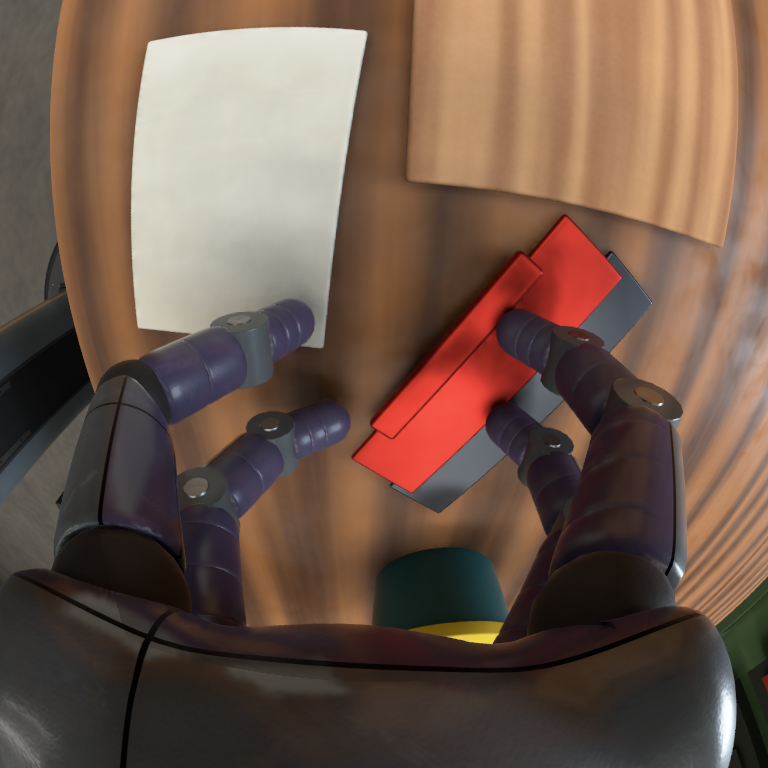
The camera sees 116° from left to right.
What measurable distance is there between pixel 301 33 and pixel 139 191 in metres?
0.088

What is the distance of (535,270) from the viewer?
0.134m

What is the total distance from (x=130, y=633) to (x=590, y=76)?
0.616ft

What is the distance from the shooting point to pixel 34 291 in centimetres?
86.7

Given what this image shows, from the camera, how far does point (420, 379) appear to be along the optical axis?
0.158 m

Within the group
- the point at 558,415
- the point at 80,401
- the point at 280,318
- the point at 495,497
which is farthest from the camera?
the point at 80,401

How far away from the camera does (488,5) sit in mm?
83

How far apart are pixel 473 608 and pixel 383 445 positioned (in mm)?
112

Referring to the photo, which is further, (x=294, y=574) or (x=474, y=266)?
(x=294, y=574)

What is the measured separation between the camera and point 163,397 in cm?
8.5

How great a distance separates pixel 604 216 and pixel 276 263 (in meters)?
0.137

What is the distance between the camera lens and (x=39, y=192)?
71.1 centimetres

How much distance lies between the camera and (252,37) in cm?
9.2

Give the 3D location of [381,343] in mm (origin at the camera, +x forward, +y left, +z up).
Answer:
(159, 1, 17)

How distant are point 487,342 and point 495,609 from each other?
0.158 m

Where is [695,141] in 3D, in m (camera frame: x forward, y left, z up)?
(0.101, -0.136, 0.106)

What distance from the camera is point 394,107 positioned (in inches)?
4.40

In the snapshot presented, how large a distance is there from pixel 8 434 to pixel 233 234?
0.626 metres

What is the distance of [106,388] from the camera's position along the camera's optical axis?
0.233 feet

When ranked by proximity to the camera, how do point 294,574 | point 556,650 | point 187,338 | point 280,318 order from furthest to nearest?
point 294,574 > point 280,318 > point 187,338 > point 556,650

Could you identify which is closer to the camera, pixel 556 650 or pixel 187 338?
pixel 556 650

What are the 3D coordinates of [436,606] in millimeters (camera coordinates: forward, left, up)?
(189, -30, -127)

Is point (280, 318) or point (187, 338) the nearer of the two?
point (187, 338)
